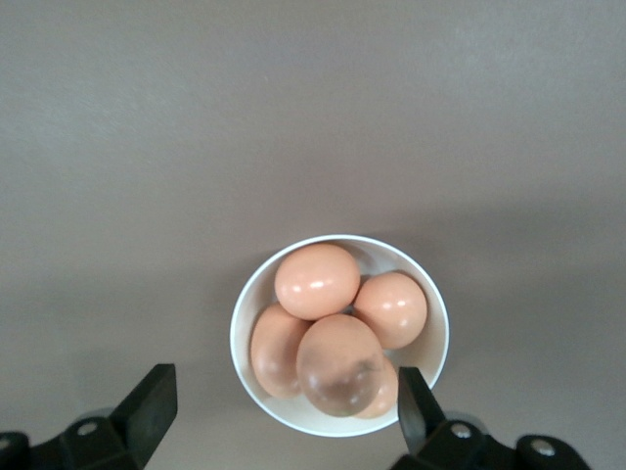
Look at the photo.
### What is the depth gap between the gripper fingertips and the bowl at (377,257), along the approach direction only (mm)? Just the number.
70

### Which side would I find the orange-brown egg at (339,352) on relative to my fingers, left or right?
right

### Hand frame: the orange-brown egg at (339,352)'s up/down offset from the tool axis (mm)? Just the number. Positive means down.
-5

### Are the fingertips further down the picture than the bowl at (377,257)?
yes

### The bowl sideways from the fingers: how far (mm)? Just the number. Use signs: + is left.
-49

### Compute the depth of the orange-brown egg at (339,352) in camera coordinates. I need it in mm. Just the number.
176

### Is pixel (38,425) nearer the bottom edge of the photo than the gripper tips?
yes

